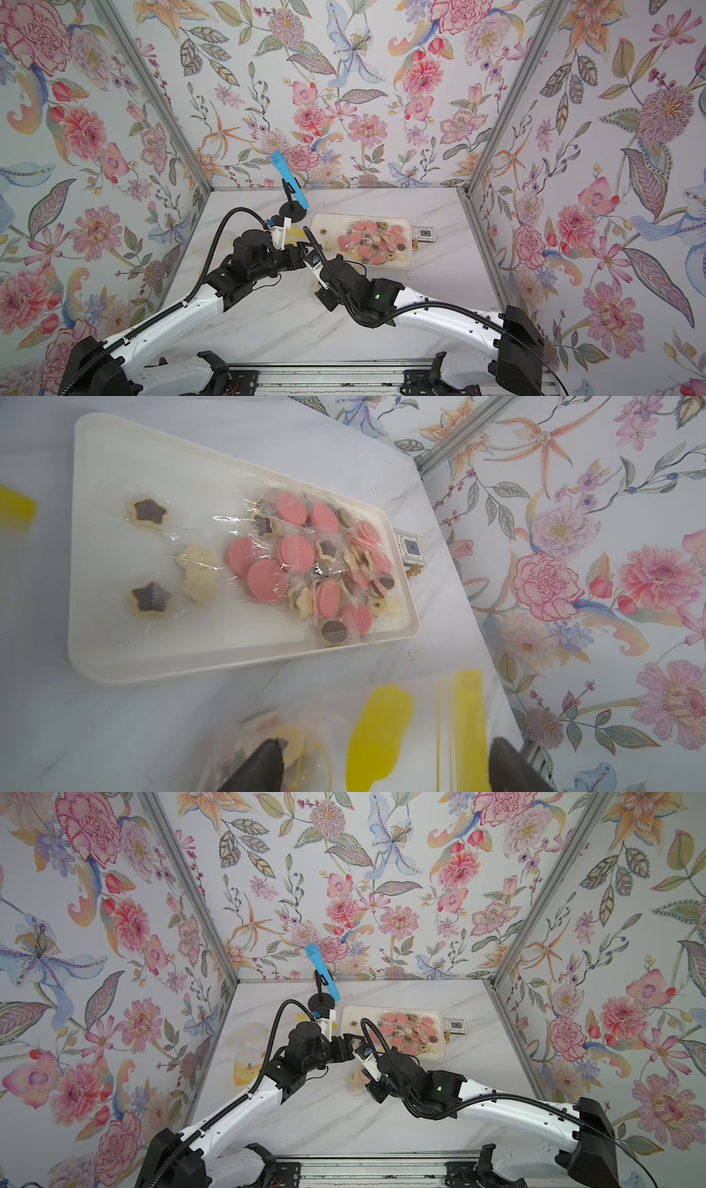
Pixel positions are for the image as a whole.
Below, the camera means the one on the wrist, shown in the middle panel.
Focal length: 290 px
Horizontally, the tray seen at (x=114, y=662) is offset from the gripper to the left.
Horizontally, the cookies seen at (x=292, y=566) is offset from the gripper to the left.
